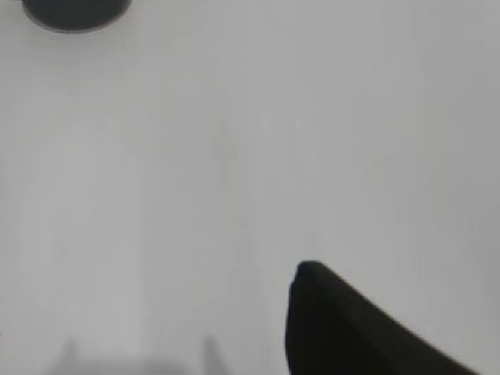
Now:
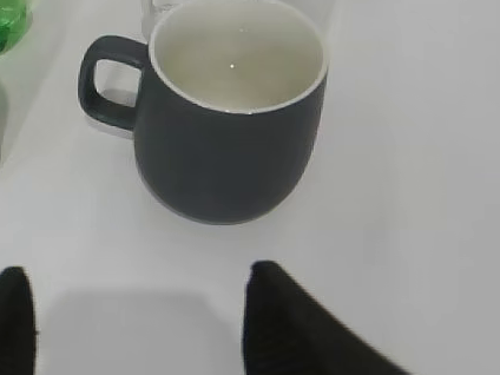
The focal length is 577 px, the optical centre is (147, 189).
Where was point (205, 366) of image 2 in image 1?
[87, 98]
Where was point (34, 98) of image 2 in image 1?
out of view
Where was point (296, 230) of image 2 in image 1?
[134, 24]
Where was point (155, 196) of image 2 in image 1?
[39, 25]
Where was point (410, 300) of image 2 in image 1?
[208, 42]
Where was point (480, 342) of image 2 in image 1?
[251, 52]
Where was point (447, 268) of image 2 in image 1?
[229, 23]
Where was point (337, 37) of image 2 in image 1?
out of view
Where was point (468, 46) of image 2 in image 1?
out of view
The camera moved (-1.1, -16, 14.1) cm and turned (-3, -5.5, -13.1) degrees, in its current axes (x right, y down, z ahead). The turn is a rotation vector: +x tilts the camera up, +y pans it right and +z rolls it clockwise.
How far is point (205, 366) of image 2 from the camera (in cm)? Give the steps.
Same point in image 1: (87, 98)
Lens distortion: small
With the camera's turn undone = (87, 98) rotated by (3, 5.5, 13.1) degrees = (168, 62)
Parallax in y = 62 − 366 = -304 px
Pixels from centre = 62 − 189 = -127 px
Depth = (focal length × move down − pixels from centre × move ahead) / parallax = (577 × (-16) − (-127) × 14.1) / (-304) = (-9232 − (-1790.7)) / (-304) = -7441.3 / (-304) = 24.5 cm
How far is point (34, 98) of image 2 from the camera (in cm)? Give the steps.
Same point in image 1: out of view, so can't triangulate
Depth ≈ 32.8 cm
